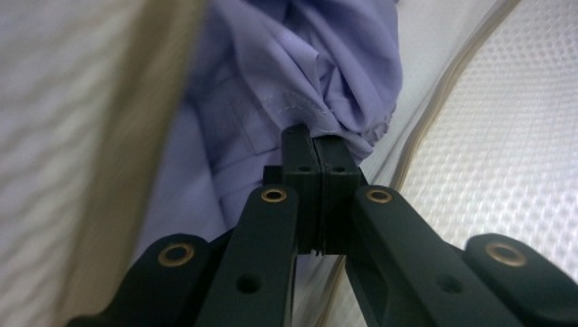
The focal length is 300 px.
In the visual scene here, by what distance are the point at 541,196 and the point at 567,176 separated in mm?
16

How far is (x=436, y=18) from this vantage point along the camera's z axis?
0.174 metres

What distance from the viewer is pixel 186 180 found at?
0.122 m

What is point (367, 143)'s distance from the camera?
12.0 centimetres

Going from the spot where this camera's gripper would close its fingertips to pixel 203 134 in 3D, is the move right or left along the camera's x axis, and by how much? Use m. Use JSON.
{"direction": "left", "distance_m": 0.043}

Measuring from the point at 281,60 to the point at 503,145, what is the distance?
110 mm

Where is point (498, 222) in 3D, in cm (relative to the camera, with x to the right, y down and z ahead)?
(8.5, 2.4, 12.0)

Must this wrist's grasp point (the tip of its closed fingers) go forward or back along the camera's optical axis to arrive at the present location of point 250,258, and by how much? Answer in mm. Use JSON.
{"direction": "back", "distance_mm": 52}

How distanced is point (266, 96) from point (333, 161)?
4.3cm

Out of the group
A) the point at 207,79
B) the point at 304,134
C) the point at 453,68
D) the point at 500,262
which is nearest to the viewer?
the point at 500,262

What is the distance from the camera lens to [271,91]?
0.379 feet

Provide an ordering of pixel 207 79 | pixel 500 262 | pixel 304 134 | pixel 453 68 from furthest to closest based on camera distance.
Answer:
pixel 453 68 → pixel 207 79 → pixel 304 134 → pixel 500 262

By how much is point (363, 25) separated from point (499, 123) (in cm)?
8.7

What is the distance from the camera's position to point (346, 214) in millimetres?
87

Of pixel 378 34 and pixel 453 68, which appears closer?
pixel 378 34

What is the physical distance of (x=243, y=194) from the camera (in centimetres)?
12.0

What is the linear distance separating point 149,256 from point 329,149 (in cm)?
6.3

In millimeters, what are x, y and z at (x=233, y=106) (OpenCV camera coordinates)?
(-24, -25, 130)

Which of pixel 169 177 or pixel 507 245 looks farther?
pixel 169 177

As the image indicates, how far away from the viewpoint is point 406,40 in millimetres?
168

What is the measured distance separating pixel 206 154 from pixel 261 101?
35mm

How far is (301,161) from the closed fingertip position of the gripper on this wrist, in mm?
18

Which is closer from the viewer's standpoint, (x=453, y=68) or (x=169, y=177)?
(x=169, y=177)

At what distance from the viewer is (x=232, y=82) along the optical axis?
129 mm

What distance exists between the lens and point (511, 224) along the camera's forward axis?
0.119 metres

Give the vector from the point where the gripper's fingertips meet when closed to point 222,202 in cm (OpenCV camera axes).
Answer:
(-3.2, 2.1, 1.5)

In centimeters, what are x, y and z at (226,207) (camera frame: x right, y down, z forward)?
(-2.5, 1.8, 12.1)
